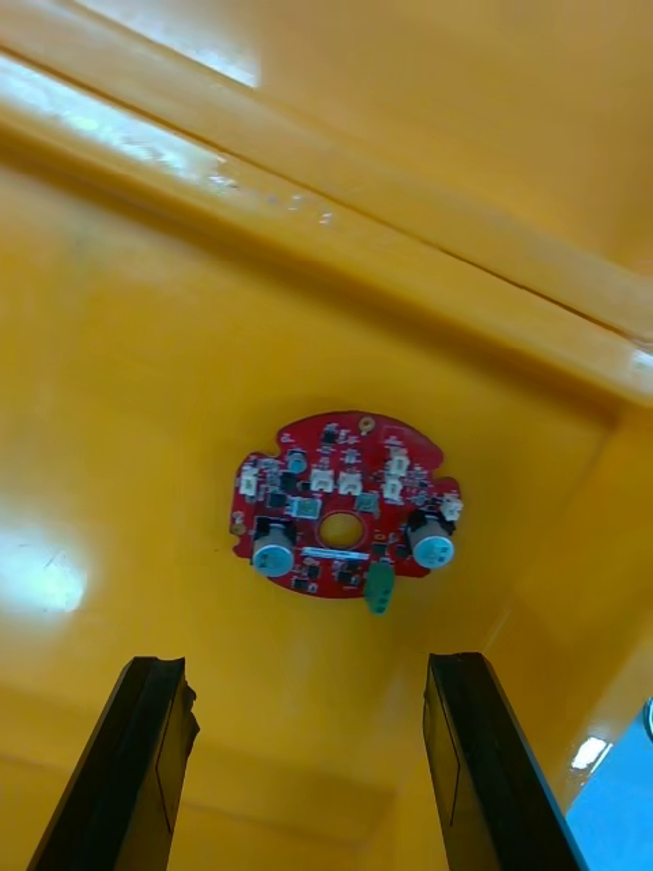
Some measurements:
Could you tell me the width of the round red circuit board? Maybe 8.9 centimetres.
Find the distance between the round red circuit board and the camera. I'd estimate 21.5 centimetres.
